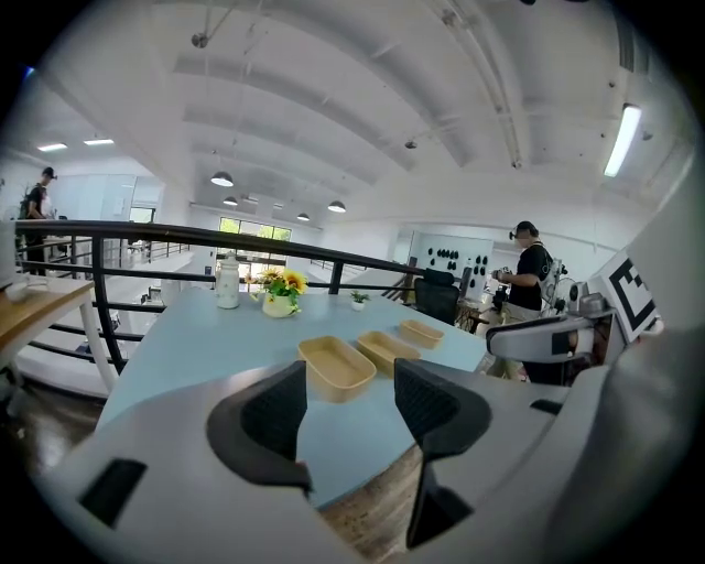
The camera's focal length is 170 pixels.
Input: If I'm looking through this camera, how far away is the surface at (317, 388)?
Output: 0.28 m
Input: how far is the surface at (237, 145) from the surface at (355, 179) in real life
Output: 3.39 m
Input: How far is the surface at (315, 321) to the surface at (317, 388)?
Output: 0.32 m
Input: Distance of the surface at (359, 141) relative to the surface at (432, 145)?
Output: 1.61 m
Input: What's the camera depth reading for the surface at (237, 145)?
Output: 2.94 m
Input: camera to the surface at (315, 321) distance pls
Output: 0.59 m
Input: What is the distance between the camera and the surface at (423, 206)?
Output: 3.79 m
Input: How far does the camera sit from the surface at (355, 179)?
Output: 4.63 m
